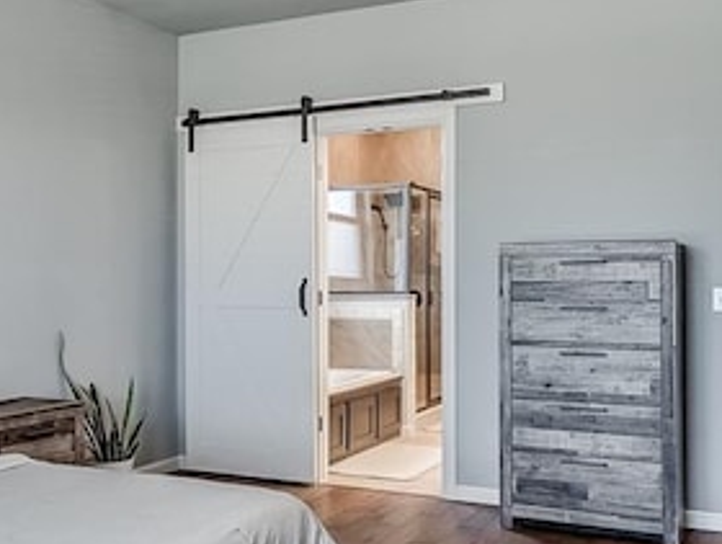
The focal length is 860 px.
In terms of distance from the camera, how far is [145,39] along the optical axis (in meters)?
5.10

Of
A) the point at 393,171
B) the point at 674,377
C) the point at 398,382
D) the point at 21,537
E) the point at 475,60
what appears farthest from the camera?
the point at 393,171

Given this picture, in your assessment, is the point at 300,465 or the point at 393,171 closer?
the point at 300,465

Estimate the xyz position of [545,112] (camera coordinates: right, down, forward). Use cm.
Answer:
(95, -82, 442)

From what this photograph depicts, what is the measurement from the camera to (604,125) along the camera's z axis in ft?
14.1

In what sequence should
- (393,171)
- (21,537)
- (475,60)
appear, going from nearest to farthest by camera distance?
(21,537)
(475,60)
(393,171)

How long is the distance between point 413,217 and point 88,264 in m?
3.48

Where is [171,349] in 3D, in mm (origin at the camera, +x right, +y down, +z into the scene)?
(-1169, 474, 5337)

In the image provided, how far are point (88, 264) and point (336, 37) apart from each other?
1885 millimetres

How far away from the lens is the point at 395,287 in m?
7.42

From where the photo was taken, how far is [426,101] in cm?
467

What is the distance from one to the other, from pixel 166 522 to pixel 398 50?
3.17 meters

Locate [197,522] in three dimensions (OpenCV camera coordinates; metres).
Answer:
(-0.45, 0.68, 2.38)

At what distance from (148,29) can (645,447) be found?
11.8 feet

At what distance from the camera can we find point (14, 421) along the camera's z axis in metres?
3.59

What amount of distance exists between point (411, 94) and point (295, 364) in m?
1.69

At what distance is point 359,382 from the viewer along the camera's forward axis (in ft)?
18.9

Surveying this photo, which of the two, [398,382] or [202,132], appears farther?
[398,382]

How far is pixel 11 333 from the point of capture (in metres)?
4.18

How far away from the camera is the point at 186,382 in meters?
5.31

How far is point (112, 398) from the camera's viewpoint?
15.8ft

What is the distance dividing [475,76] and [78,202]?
2.22 meters

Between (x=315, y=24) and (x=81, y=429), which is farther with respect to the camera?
(x=315, y=24)
